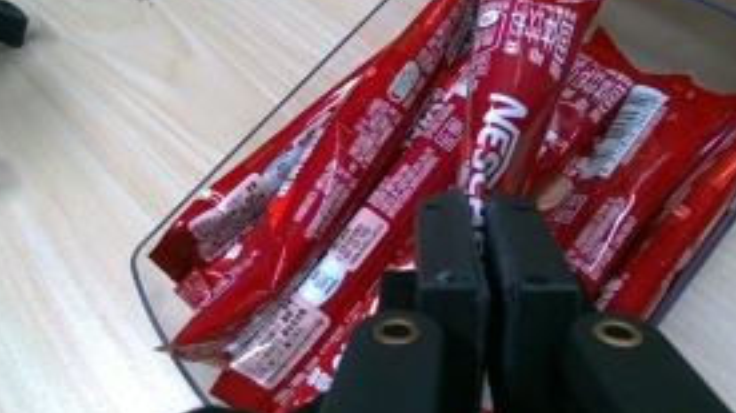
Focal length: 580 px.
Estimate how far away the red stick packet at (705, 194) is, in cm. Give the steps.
Actual size ≈ 1.1 cm
Endpoints: (689, 182), (727, 211)
Apparent size = sqrt((727 - 689)^2 + (211 - 182)^2) = 48 px
Distance = focal length * actual size / apparent size = 580 * 1.1 / 48 = 13.3 cm
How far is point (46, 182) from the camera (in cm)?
26.4
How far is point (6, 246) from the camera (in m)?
0.248
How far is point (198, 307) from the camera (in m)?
0.147
